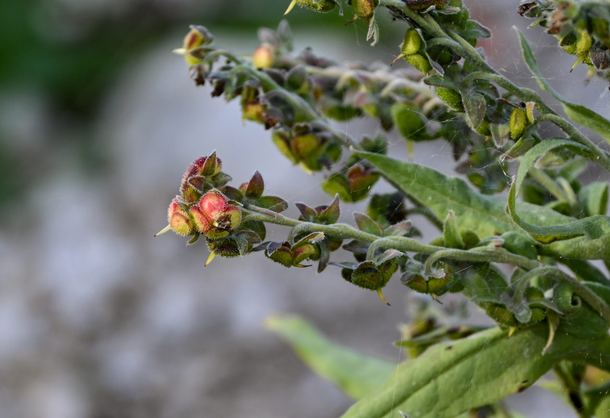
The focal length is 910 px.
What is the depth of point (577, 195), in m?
0.223
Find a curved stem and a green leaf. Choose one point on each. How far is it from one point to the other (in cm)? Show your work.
Curved stem: pixel (389, 242), depth ≈ 19.1 cm
Green leaf: pixel (456, 197), depth ≈ 21.7 cm
Offset across the image ≈ 2.1 cm
Depth offset = 21.7 - 19.1 = 2.6 cm
Straight-line distance = √(offset across the image² + depth offset²) = √(2.1² + 2.6²) = 3.3 cm
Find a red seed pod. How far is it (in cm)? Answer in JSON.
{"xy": [178, 218], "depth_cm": 18.1}
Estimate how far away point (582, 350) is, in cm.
20.7
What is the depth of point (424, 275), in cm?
19.4
